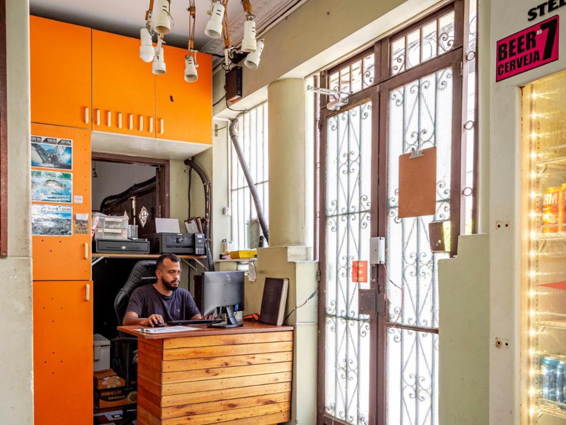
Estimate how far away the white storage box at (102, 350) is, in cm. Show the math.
Opposite edges: (99, 333), (99, 371)
Physical span ≈ 39.4 cm
Span in pixels = 371 - 333 = 38 px
Focal length ≈ 490 px
Distance = focal length × physical span / span in pixels = 490 × 39.4 / 38 = 508.1 cm
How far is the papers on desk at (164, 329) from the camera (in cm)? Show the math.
Opposite edges: (139, 331), (196, 327)
Physical span ≈ 39.7 cm
Span in pixels = √((196 - 139)² + (331 - 327)²) = 57 px
Distance = focal length × physical span / span in pixels = 490 × 39.7 / 57 = 341.3 cm
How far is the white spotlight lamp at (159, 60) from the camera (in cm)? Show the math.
Opposite edges: (157, 43), (160, 74)
Physical span ≈ 19.1 cm
Span in pixels = √((160 - 157)² + (74 - 43)²) = 31 px
Distance = focal length × physical span / span in pixels = 490 × 19.1 / 31 = 301.9 cm
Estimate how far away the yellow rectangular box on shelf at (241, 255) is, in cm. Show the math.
Opposite edges: (229, 255), (257, 253)
Physical span ≈ 24.9 cm
Span in pixels = √((257 - 229)² + (255 - 253)²) = 28 px
Distance = focal length × physical span / span in pixels = 490 × 24.9 / 28 = 435.8 cm
